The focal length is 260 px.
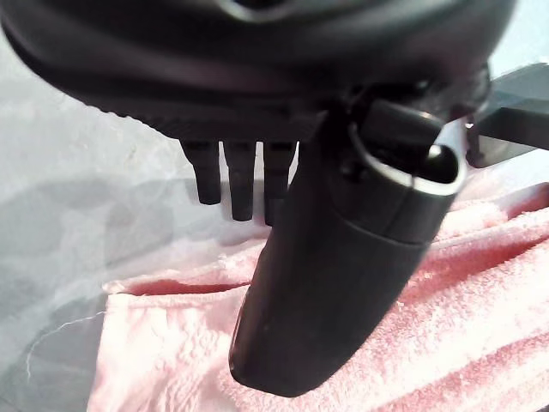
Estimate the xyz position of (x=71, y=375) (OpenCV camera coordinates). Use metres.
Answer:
(-0.188, 0.147, 0.235)

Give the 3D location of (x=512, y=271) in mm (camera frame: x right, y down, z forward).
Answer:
(122, 29, 133)

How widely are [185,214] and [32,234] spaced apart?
10.9 centimetres

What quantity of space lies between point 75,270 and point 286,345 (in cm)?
18.6

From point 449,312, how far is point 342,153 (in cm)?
12.8

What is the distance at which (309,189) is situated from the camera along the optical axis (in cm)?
6.2

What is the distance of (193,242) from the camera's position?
0.600 feet

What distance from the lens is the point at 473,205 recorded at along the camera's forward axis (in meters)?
0.169

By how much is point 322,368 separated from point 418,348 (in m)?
0.082

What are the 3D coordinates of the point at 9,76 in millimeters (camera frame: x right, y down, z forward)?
(-145, -75, 137)

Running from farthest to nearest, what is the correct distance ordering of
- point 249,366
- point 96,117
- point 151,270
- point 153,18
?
point 151,270 → point 96,117 → point 249,366 → point 153,18

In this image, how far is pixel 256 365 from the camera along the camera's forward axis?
0.093 m

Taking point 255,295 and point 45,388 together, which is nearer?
point 255,295

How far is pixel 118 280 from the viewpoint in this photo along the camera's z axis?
193mm

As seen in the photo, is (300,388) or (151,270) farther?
(151,270)

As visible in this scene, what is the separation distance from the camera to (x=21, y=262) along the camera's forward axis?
7.35 inches

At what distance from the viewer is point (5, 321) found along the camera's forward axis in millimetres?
210

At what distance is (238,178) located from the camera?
131mm

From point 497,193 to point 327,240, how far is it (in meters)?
0.172

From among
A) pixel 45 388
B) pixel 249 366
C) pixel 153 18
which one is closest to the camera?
pixel 153 18

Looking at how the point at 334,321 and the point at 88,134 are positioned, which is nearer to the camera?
the point at 334,321

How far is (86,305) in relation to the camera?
7.95 inches
